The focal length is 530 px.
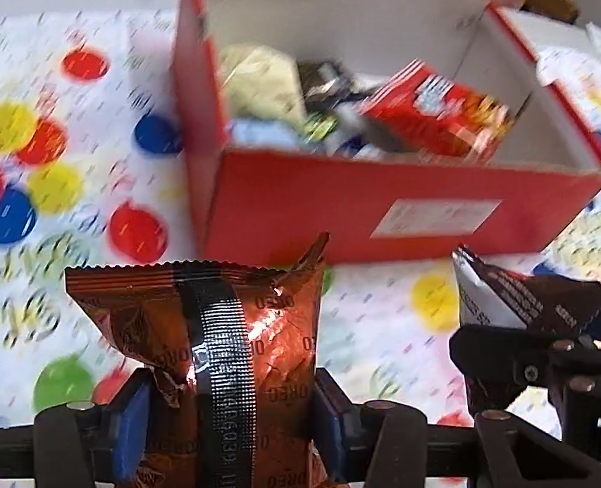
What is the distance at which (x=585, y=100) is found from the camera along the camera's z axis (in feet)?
1.948

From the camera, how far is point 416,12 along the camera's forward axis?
1.407 ft

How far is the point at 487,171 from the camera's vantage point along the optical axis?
281mm

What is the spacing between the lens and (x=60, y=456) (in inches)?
2.95

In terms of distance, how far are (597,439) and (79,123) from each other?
37.3 cm

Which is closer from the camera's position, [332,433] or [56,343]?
[332,433]

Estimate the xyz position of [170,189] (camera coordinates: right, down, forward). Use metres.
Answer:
(-0.087, -0.037, 0.346)

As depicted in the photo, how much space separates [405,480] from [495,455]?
0.058 ft

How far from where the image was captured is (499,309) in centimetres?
17.1

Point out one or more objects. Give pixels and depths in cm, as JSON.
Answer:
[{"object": "copper-orange Oreo snack bag", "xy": [198, 342], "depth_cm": 12.9}]

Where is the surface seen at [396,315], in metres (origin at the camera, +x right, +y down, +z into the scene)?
(0.062, 0.046, 0.335)

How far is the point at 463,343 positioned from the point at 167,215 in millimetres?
220

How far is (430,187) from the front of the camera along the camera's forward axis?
28.4 cm

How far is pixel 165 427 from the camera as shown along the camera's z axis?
124 millimetres

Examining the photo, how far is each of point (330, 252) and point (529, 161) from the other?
0.667 ft

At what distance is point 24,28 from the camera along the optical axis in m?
0.414

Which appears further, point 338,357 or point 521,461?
point 338,357

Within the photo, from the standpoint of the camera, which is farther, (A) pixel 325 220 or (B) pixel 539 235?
(B) pixel 539 235
